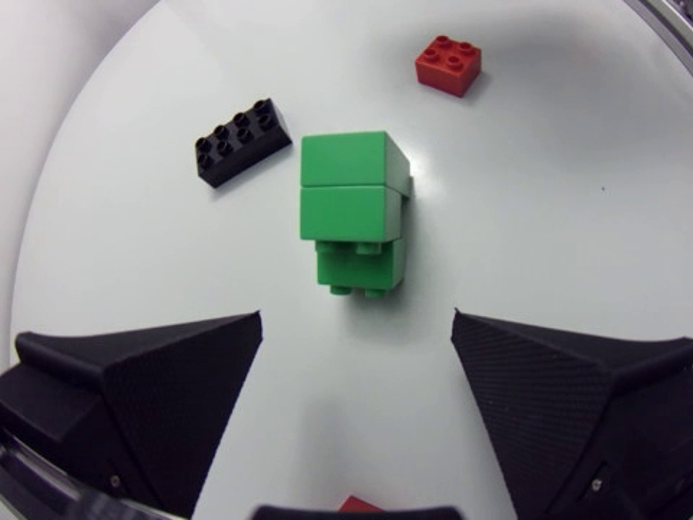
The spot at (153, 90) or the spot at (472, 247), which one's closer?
The spot at (472, 247).
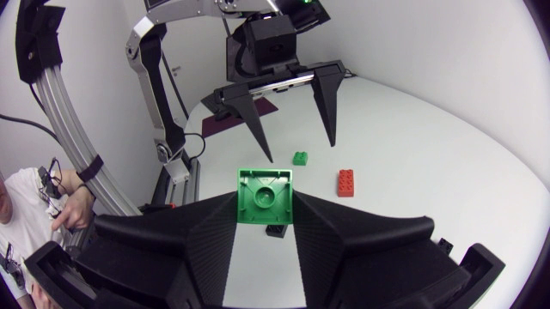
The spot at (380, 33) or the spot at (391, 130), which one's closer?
The spot at (391, 130).
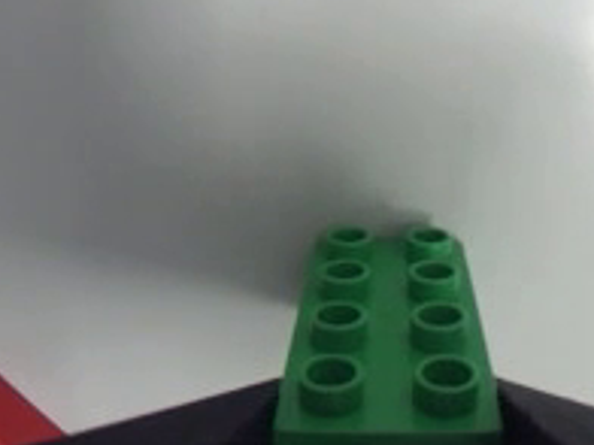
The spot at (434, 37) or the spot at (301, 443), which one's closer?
The spot at (301, 443).
